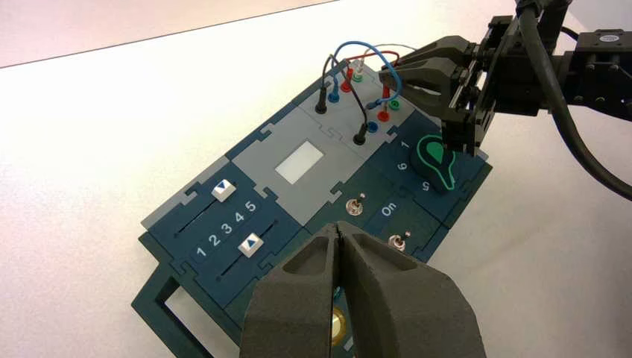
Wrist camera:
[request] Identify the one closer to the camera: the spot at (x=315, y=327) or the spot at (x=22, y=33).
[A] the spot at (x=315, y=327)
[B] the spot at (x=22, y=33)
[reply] A
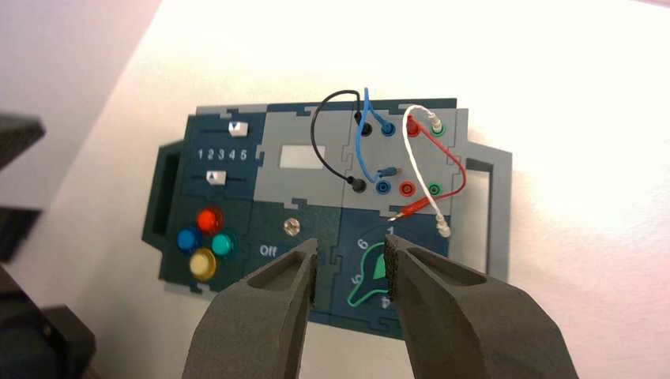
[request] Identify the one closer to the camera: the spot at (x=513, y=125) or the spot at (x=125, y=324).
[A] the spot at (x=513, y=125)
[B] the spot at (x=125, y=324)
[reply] A
